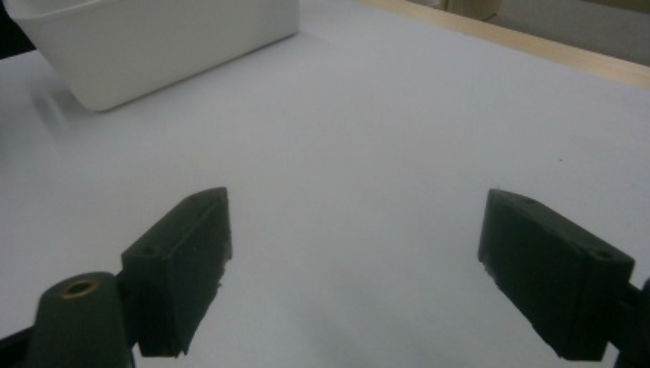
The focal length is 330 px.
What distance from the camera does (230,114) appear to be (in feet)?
1.031

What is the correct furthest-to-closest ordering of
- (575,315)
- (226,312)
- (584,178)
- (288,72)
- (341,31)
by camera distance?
(341,31)
(288,72)
(584,178)
(226,312)
(575,315)

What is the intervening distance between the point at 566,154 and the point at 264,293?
0.781ft

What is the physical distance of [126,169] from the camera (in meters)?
0.272

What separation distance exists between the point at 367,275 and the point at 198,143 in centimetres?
18.6

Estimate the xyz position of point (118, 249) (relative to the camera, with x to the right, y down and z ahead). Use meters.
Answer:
(-0.136, 0.043, 0.219)

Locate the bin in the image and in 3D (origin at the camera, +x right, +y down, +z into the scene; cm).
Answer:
(154,39), at (-16.4, -13.9, 31.8)

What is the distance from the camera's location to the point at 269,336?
175mm

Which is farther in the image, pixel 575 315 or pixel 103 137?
pixel 103 137

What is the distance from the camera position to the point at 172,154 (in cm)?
28.1

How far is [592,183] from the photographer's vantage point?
0.742 ft

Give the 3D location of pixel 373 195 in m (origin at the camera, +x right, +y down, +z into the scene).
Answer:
(0.034, 0.008, 0.234)

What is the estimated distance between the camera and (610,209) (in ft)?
0.690

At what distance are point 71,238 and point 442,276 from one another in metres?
0.245

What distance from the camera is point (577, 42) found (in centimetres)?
174.3

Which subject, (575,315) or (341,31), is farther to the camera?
(341,31)

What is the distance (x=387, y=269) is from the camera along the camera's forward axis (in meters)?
0.195

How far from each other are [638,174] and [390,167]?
0.169 m
